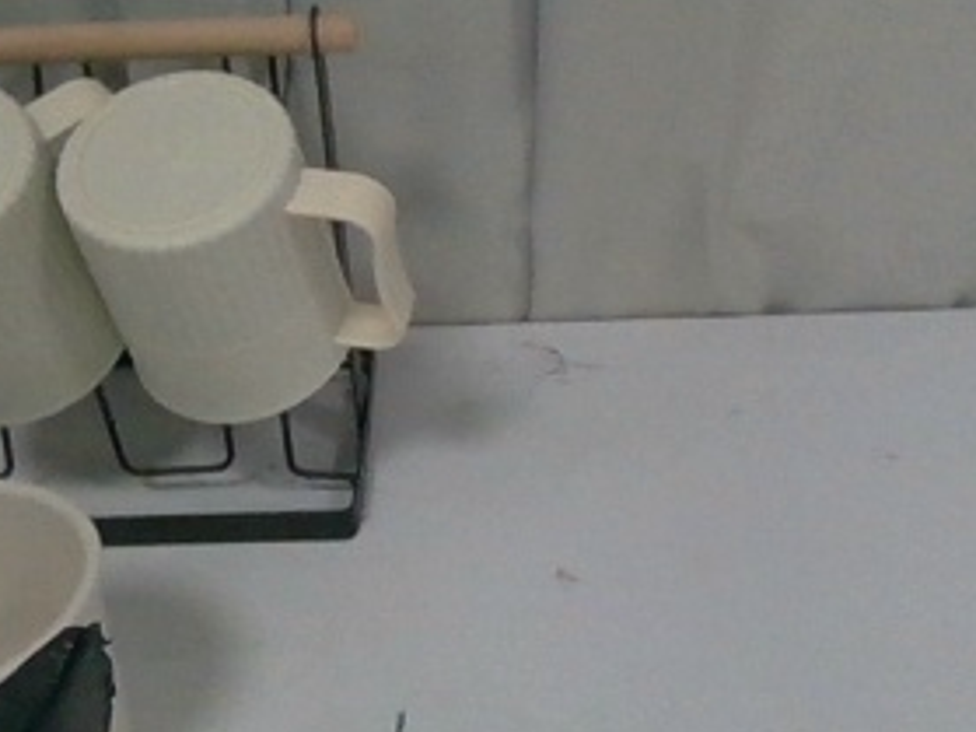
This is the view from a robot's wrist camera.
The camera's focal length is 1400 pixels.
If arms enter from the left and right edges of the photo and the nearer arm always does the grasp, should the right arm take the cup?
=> No.
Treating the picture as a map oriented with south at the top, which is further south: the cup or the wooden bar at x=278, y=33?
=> The wooden bar.
